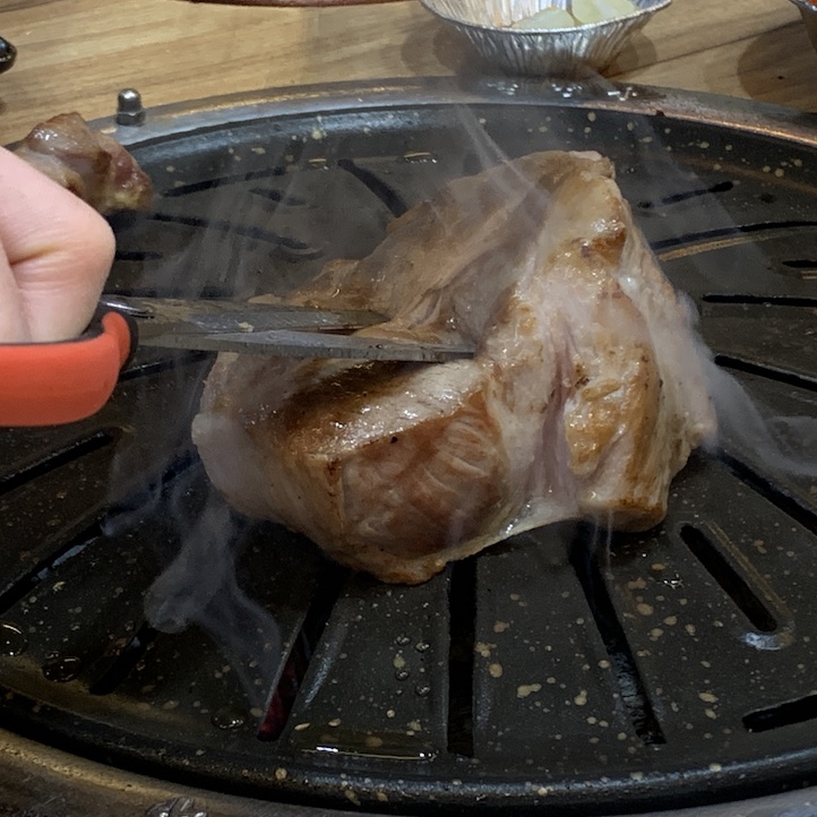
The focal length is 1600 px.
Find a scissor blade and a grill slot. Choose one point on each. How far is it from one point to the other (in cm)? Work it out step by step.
Scissor blade: pixel (317, 346), depth: about 39.7 cm
Grill slot: pixel (613, 638), depth: about 41.3 cm
Gap across the image: about 10.7 cm
Depth gap = 41.3 - 39.7 = 1.6 cm
Distance = sqrt(gap across the image^2 + depth gap^2) = sqrt(10.7^2 + 1.6^2) = 10.8 cm
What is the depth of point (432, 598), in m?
0.428
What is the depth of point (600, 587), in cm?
42.8
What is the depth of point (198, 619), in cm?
41.9
